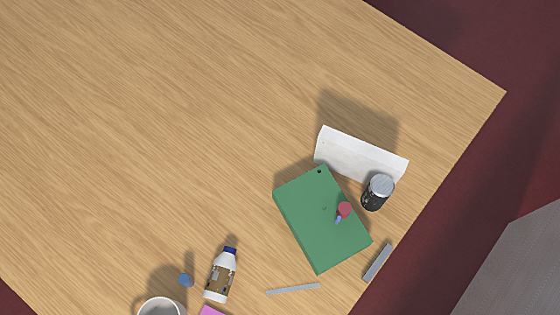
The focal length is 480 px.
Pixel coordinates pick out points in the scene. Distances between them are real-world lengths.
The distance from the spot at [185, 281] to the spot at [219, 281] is 7.0 cm.
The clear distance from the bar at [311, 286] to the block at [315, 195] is 1.4 cm.
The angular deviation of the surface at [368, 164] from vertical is 0 deg.
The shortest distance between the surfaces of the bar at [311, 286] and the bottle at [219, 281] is 7.8 cm.
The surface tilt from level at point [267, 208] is 0 deg.
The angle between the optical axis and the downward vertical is 20 deg.
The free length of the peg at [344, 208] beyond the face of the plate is 3.6 cm.
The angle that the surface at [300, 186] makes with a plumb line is 90 deg.
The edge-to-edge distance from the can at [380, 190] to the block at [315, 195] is 3.8 cm.
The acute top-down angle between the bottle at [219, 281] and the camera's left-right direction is 74 deg.
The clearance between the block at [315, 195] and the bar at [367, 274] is 2.8 cm.
